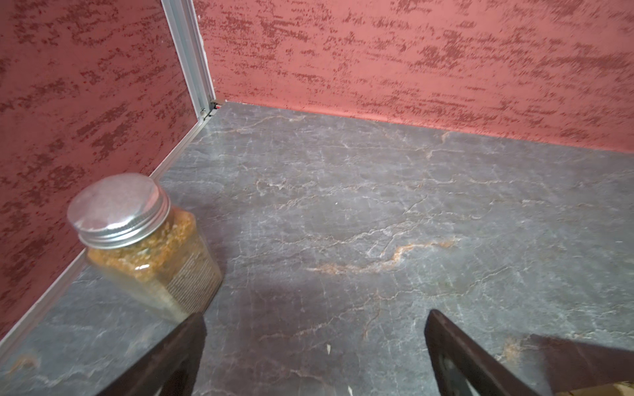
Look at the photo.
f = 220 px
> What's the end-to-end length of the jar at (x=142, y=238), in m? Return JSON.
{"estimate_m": 0.118}
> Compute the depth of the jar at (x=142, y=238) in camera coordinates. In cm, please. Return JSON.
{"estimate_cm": 12.2}
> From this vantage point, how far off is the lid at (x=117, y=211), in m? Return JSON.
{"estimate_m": 0.117}
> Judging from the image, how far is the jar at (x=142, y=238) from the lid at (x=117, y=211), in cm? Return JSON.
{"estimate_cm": 1.8}
